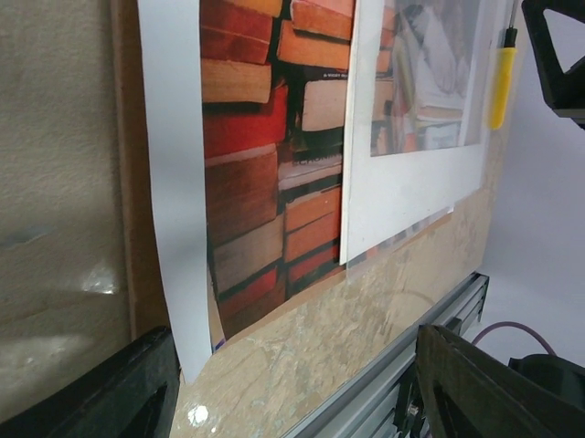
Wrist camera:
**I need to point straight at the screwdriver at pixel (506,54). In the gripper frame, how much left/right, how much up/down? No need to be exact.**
Right: 21 centimeters, then up: 7 centimeters.

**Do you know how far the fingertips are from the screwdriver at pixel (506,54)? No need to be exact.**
40 centimeters.

